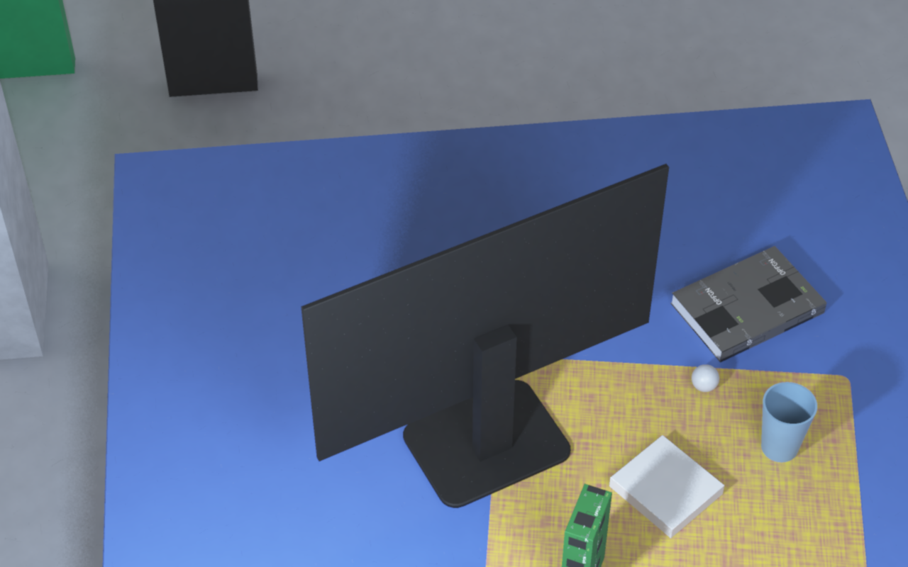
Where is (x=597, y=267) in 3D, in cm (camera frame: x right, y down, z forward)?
(20.3, -2.3, 252.3)

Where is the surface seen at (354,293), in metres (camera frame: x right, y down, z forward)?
(-0.128, 0.012, 2.296)

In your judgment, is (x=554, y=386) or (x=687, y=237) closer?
(x=554, y=386)

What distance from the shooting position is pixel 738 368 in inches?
110.90

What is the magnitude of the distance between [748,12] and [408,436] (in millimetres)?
2192

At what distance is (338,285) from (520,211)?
344mm

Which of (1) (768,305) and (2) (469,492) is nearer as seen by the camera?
(2) (469,492)

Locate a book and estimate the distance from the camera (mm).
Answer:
(748, 303), 2867 mm

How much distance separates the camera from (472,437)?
2.72 m

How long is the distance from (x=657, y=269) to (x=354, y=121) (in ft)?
4.90

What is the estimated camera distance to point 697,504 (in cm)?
262.1

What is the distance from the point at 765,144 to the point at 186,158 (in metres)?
1.02

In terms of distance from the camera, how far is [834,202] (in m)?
3.05

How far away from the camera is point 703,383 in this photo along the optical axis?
2.76 m

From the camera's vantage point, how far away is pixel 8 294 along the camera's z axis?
11.969 feet

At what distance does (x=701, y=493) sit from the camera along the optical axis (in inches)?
103.68

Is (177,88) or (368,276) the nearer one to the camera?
(368,276)

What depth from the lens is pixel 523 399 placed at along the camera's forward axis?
108.81 inches

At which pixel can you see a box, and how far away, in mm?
[587,529], 2420 mm
